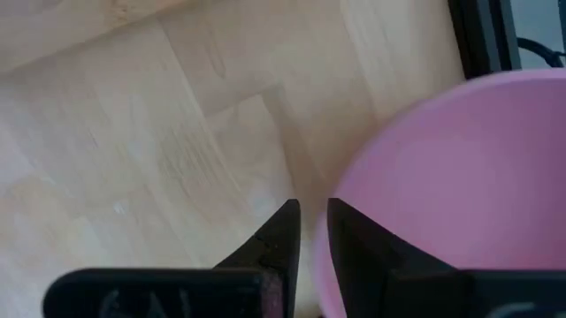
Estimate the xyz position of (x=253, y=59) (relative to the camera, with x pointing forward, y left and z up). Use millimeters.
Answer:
(156, 17, 55)

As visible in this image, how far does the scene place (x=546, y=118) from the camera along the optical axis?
140 millimetres

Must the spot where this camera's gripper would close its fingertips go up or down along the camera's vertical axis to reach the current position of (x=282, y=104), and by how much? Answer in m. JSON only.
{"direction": "up", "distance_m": 0.050}

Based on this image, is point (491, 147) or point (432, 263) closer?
point (432, 263)

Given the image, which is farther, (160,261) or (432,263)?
(160,261)

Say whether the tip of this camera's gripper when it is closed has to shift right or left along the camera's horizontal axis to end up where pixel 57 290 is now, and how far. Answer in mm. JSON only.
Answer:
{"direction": "left", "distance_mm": 39}

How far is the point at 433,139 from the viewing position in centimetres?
15.2

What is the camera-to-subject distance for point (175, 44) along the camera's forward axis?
0.483 ft

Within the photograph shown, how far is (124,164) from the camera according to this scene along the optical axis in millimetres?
156

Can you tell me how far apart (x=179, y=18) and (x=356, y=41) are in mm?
97

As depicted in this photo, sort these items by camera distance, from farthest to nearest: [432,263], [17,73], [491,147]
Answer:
[491,147] > [17,73] > [432,263]

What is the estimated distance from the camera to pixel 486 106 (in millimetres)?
139

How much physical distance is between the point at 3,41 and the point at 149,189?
9.5 centimetres

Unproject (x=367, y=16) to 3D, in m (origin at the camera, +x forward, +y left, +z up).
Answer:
(0.162, -0.047, 0.082)

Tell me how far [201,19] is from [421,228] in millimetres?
172

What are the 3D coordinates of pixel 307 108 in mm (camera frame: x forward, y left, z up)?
(167, -13, 30)

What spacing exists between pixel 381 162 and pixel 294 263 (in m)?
0.10

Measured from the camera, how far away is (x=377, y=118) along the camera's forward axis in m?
0.17

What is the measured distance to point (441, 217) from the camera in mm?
174

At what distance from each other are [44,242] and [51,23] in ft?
0.38

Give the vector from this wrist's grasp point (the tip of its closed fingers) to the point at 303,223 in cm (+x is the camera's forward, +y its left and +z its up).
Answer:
(7.1, -0.2, -2.1)

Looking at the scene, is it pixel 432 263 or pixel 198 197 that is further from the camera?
pixel 198 197

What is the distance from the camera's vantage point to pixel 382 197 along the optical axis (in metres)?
0.16

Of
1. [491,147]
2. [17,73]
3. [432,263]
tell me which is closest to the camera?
[432,263]

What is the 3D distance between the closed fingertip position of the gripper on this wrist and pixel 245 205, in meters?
0.07

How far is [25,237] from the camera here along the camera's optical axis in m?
0.15
